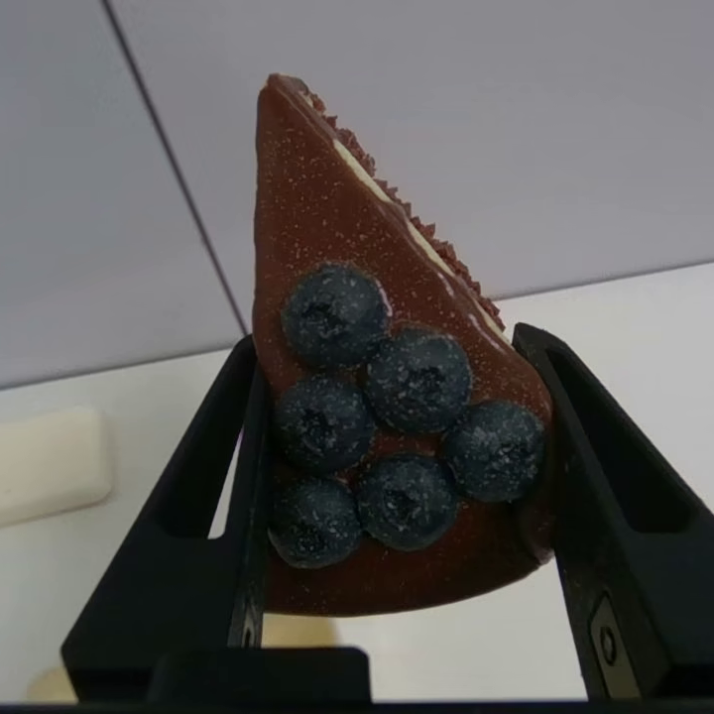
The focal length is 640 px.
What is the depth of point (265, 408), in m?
0.12
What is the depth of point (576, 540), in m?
0.10
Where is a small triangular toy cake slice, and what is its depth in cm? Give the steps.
Pixel: (384, 416)
Edge pixels: (257, 347), (504, 335)
Size in the image = √((504 - 257)² + (347 - 335)²) = 247 px
Physical size ≈ 4.4 cm
Distance = focal length · physical size / size in the image = 640 · 4.4 / 247 = 11.4 cm
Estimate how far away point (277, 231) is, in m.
0.12
